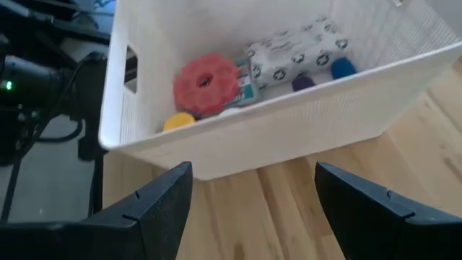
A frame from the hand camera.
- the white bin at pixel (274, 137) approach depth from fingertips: 17 cm
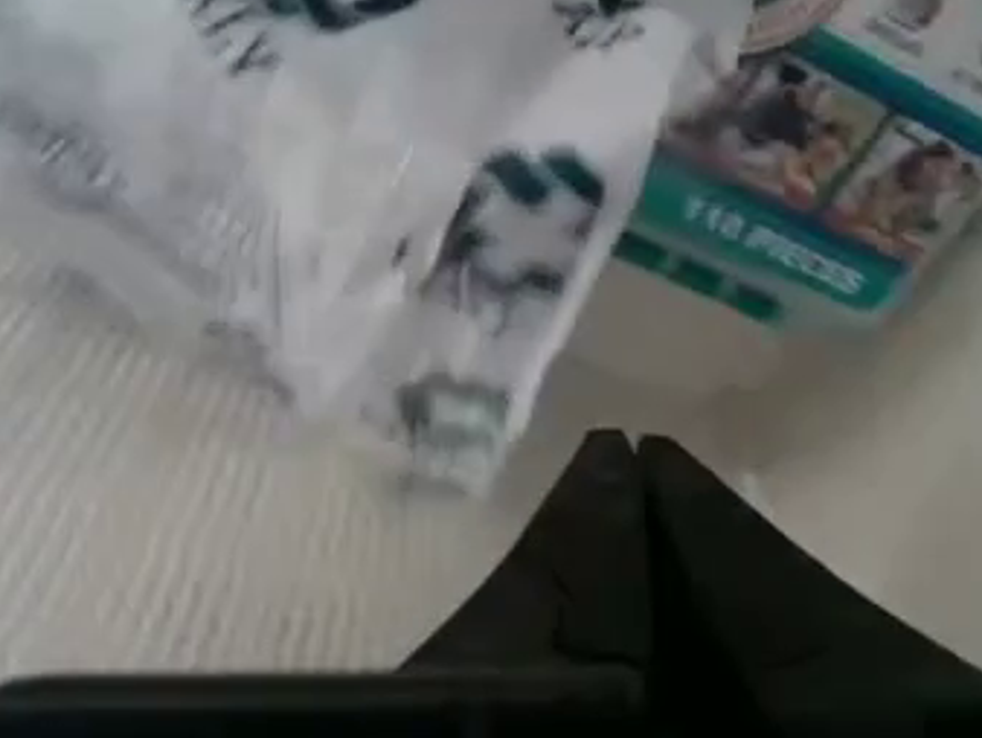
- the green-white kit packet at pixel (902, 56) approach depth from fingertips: 8 cm
